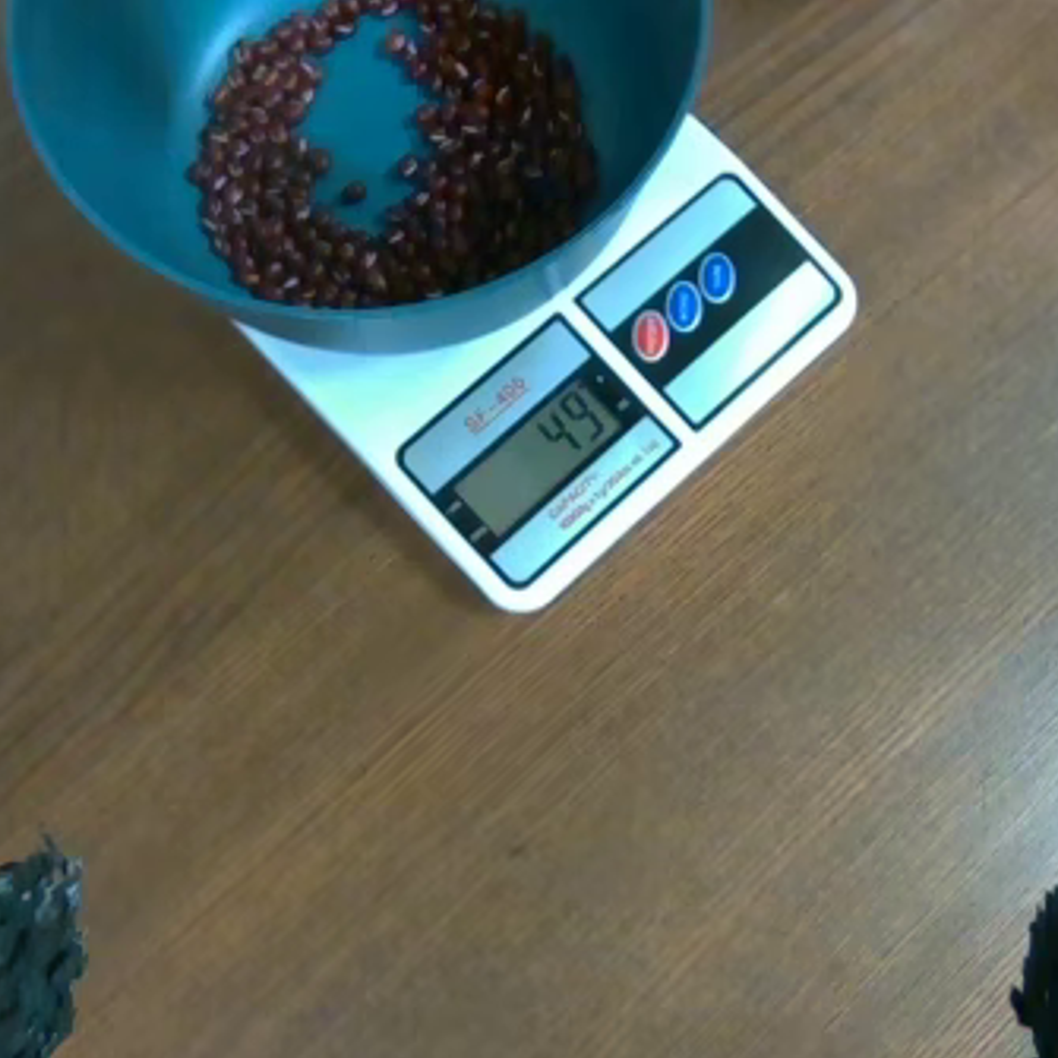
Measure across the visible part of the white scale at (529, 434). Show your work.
Actual size ≈ 15.4 cm
Opposite edges: (381, 478), (735, 154)
Apparent size = √((735 - 381)² + (478 - 154)²) = 480 px
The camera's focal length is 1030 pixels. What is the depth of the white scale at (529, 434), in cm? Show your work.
Depth = focal length · actual size / apparent size = 1030 · 15.4 / 480 = 33.0 cm
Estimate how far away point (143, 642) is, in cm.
31.3
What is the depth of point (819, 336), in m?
0.33
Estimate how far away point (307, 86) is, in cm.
31.0
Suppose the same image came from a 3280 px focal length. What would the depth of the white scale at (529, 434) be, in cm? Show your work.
Depth = focal length · actual size / apparent size = 3280 · 15.4 / 480 = 105.2 cm
